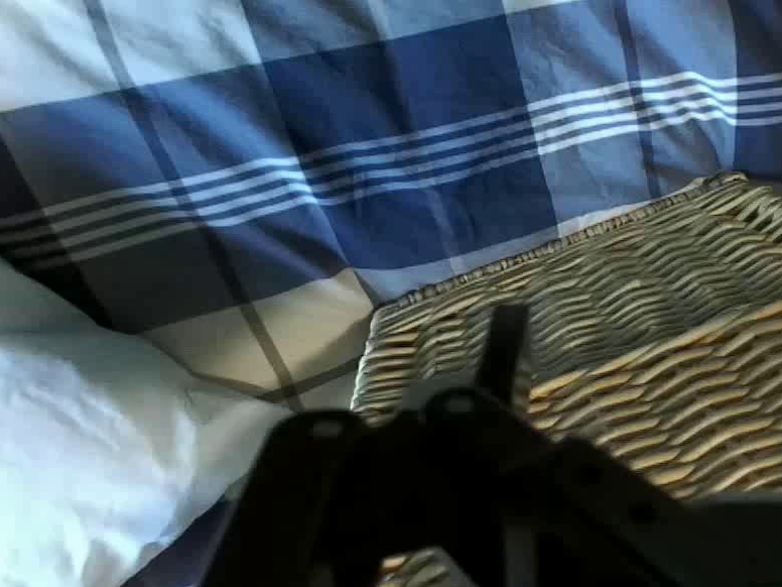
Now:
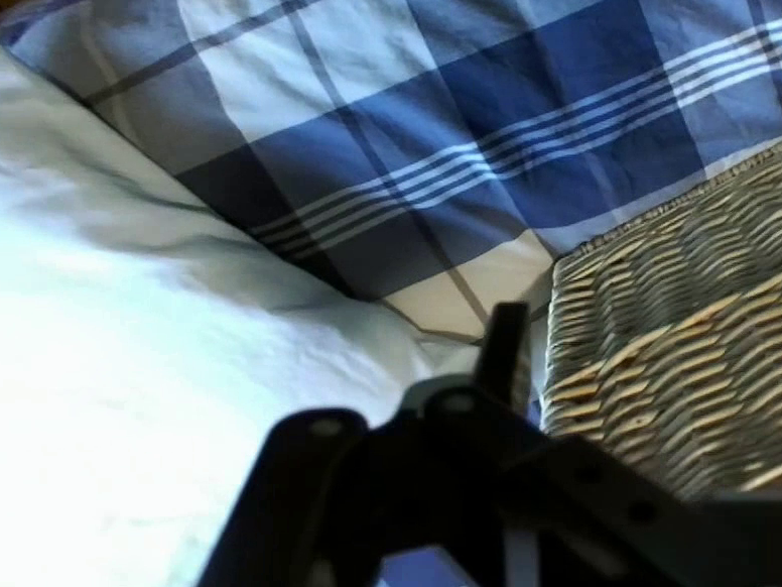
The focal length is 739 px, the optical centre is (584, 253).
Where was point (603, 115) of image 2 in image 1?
[453, 149]
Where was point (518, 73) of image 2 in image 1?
[360, 86]
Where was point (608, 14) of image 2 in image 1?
[473, 39]
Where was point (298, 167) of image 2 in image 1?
[56, 155]
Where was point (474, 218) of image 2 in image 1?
[283, 246]
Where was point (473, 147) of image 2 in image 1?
[293, 163]
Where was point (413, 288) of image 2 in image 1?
[191, 323]
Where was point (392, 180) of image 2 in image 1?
[183, 187]
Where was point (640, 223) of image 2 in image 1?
[479, 276]
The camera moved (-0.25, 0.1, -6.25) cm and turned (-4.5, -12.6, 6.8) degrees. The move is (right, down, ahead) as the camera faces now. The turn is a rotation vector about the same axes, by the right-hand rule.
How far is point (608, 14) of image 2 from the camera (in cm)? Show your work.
In image 1: (473, 39)
Lens distortion: small
Without the rotation = (473, 39) rotated by (4.5, 12.6, -6.8) degrees = (607, -17)
Disparity in y = -17 - 14 = -31 px
Pixels from centre = -17 - 253 = -270 px
Depth = (focal length * move down - pixels from centre * move ahead) / disparity = (739 * 0.1 - (-270) * (-6.25)) / (-31) = (73.9 - 1687.5) / (-31) = -1613.6 / (-31) = 52.1 cm
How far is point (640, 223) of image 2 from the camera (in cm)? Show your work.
In image 1: (479, 276)
Lens distortion: small
Without the rotation = (479, 276) rotated by (4.5, 12.6, -6.8) degrees = (642, 220)
Disparity in y = 220 - 223 = -3 px, too small to triangulate
Depth by eye: about 60.6 cm
